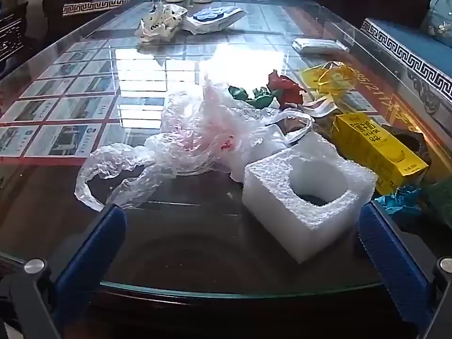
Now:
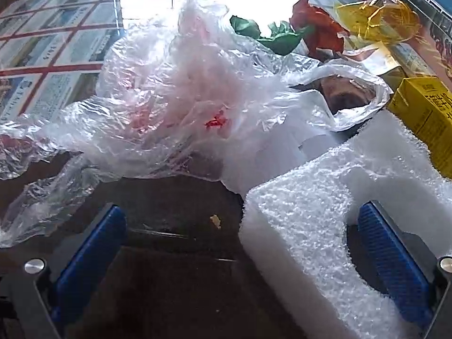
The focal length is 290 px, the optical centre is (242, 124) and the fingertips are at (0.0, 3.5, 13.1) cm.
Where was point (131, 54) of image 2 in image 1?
[176, 111]
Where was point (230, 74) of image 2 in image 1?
[233, 120]
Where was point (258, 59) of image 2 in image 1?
[247, 112]
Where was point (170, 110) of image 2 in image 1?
[203, 139]
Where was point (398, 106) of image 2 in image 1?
[334, 132]
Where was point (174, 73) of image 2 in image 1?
[202, 121]
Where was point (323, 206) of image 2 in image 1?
[278, 170]
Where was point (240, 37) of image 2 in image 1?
[236, 101]
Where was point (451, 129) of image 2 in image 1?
[366, 141]
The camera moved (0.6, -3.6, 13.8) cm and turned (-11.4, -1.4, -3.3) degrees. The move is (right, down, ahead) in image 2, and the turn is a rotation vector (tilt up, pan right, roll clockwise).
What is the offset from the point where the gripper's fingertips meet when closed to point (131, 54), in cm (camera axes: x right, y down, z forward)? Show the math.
Match in image 1: (176, 111)
Lens distortion: too large to triangulate
Depth ≈ 16.2 cm
Right of the camera ≈ -6.7 cm
Down from the camera ≈ -4.2 cm
From the fingertips = (right, down, depth) - fingertips = (-6.7, -4.2, 16.2) - (0.0, 3.5, 13.1) = (-6.7, -7.7, 3.1) cm
If I closed now, would that point be between the fingertips? no
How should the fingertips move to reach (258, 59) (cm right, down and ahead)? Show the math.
Match in image 1: (247, 112)
Lens distortion: small
With the camera's turn undone = (247, 112) rotated by (11.4, 1.4, 3.3) degrees = (257, 53)
Disparity in y = 53 - 59 = -6 px, too small to triangulate
Depth ≈ 15.4 cm
Right of the camera = (x - centre x) * depth / focal length = (258 - 242) * 15.4 / 290 = 0.8 cm
Down from the camera = (y - centre y) * depth / focal length = (59 - 124) * 15.4 / 290 = -3.5 cm
From the fingertips = (right, down, depth) - fingertips = (0.8, -3.5, 15.4) - (0.0, 3.5, 13.1) = (0.8, -7.0, 2.3) cm
If I closed now, would that point be between the fingertips? no
